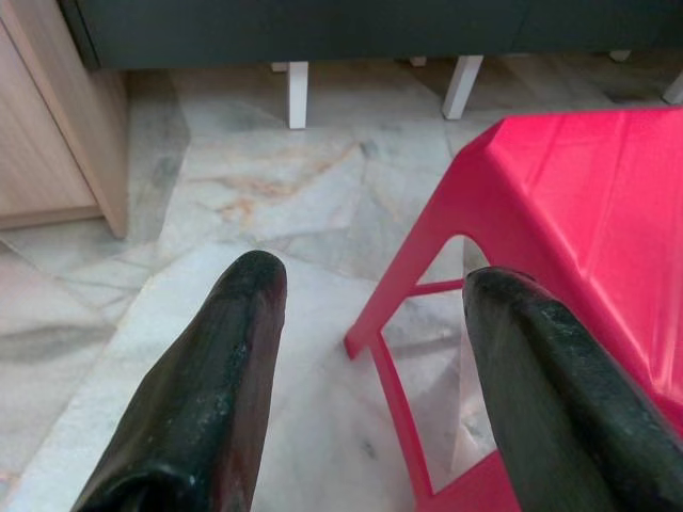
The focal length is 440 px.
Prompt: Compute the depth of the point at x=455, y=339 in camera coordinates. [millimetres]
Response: The point at x=455, y=339 appears at a camera distance of 730 mm.

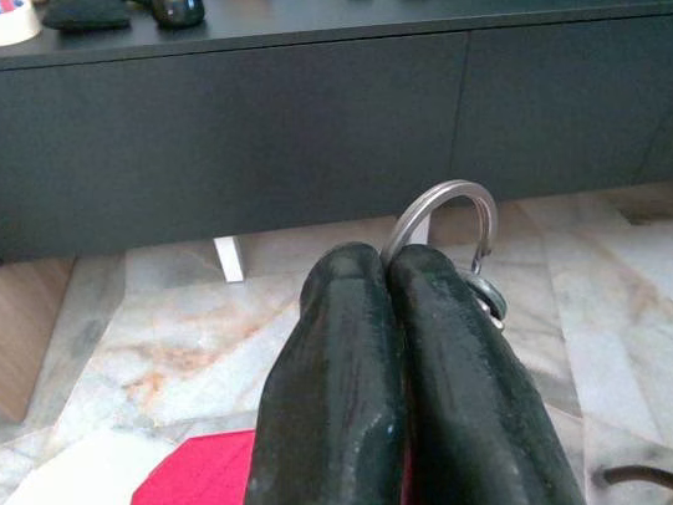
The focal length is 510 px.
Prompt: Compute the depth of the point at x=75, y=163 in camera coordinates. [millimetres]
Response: The point at x=75, y=163 appears at a camera distance of 737 mm.

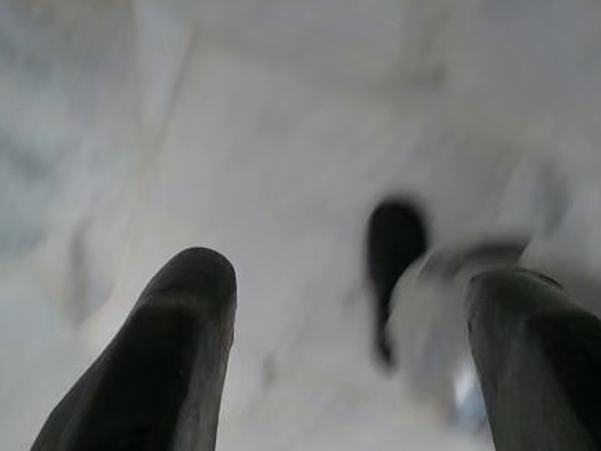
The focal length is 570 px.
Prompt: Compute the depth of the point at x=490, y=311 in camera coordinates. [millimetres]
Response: The point at x=490, y=311 appears at a camera distance of 91 mm.

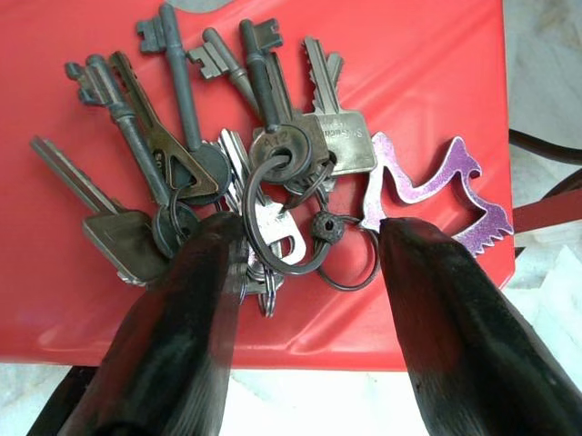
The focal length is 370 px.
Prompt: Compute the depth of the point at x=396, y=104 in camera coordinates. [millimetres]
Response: The point at x=396, y=104 appears at a camera distance of 133 mm.

